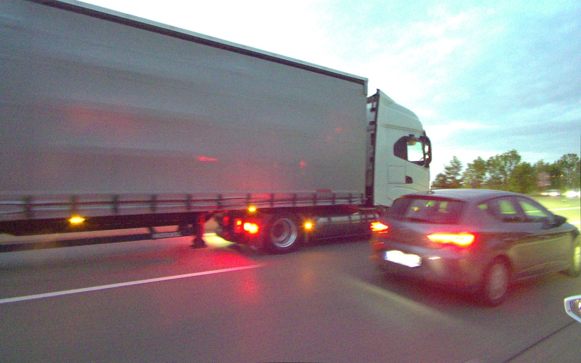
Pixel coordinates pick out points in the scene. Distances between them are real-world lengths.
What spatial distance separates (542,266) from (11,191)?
760 cm

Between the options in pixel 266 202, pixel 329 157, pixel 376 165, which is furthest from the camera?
pixel 376 165

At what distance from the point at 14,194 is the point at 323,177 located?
19.2ft

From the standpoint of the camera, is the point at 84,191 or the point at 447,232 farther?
the point at 84,191

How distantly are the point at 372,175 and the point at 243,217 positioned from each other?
3.48 m

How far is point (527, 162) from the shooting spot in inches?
2718

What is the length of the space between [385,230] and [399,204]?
0.41 m

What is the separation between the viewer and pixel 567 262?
5983 mm

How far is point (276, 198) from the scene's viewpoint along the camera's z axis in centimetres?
613

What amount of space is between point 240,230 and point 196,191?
1124mm

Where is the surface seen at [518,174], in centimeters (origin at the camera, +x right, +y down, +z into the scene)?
(5185, -200, 6844)

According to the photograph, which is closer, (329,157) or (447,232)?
(447,232)

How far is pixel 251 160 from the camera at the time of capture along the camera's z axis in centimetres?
581

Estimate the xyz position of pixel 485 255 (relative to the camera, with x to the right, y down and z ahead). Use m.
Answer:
(2.29, 0.82, 3.54)

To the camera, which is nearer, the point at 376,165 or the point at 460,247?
the point at 460,247

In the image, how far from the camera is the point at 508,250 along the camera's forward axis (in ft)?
12.3

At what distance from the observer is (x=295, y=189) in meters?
6.32

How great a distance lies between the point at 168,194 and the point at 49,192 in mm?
1579

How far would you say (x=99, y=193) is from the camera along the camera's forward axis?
4.54 m

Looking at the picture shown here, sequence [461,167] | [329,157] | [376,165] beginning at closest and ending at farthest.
1. [329,157]
2. [376,165]
3. [461,167]

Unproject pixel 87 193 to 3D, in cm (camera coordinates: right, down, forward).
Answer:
(-307, 14, 447)

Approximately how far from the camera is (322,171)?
24.8 ft

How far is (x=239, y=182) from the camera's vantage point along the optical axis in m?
5.72
